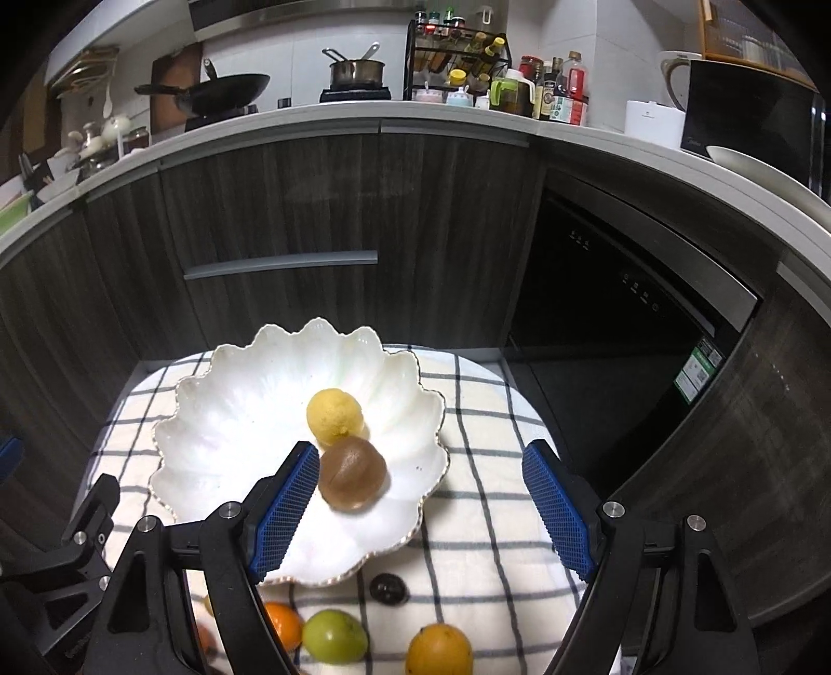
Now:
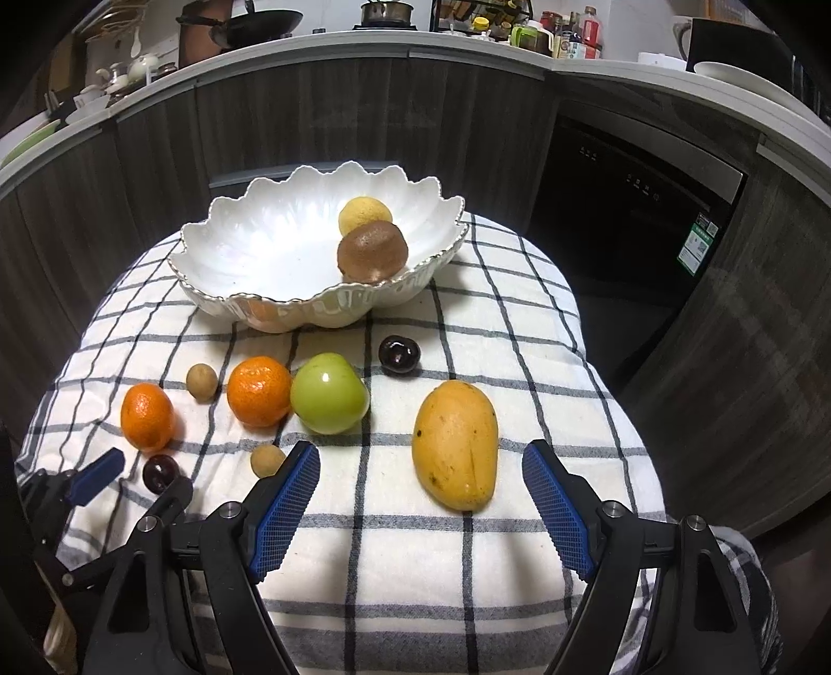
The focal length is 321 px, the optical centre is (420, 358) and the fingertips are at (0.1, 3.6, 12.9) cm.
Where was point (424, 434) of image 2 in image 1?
[414, 672]
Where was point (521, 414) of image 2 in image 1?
[497, 626]
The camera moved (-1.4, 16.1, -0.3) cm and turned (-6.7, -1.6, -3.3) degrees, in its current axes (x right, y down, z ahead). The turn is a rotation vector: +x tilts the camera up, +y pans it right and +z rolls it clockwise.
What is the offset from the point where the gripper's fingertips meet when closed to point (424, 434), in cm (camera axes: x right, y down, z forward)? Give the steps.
In image 1: (414, 672)
Lens distortion: too large to triangulate
Estimated depth: about 17.1 cm
Right of the camera = (x - centre x) * depth / focal length = (424 - 420) * 17.1 / 321 = 0.2 cm
Down from the camera = (y - centre y) * depth / focal length = (434 - 358) * 17.1 / 321 = 4.0 cm
From the fingertips = (right, down, depth) - fingertips = (0.2, 4.0, 17.1) - (0.1, 3.6, 12.9) = (0.1, 0.4, 4.2) cm
Between the fingers? no
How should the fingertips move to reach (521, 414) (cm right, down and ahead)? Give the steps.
In image 1: (497, 626)
Lens distortion: too large to triangulate
Estimated depth: about 21.6 cm
Right of the camera: about 7.1 cm
Down from the camera: about 4.0 cm
From the fingertips = (right, down, depth) - fingertips = (7.1, 4.0, 21.6) - (0.1, 3.6, 12.9) = (7.0, 0.4, 8.7) cm
Between the fingers? no
